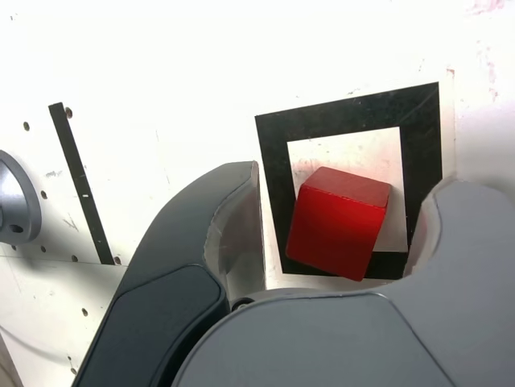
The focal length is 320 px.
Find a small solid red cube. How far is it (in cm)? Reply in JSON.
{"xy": [340, 205], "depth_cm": 14.6}
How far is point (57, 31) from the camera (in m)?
0.238
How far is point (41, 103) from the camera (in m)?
0.269
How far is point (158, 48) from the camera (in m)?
0.205
